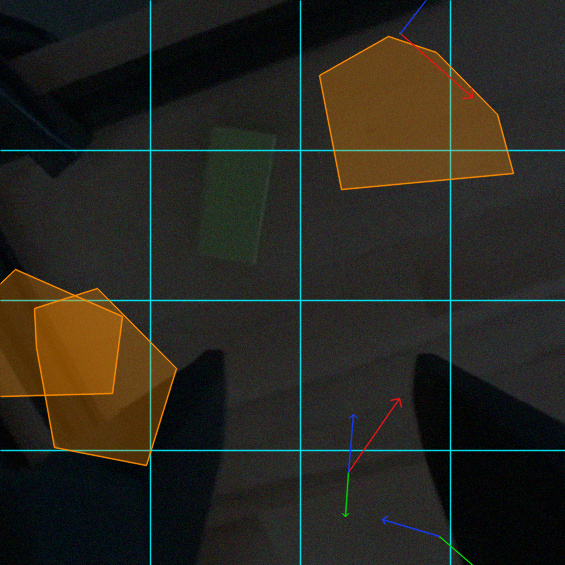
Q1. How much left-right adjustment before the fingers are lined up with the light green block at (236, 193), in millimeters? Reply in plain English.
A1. The left/right displacement of the light green block at (236, 193) relative to the tool tip is 29 mm to the left.

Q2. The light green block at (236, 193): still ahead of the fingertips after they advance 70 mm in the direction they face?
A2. Yes.

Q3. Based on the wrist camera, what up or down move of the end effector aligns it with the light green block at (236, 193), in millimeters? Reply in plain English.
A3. From the hand camera's perspective, the light green block at (236, 193) is offset from the gripper centerline by 16 mm up.

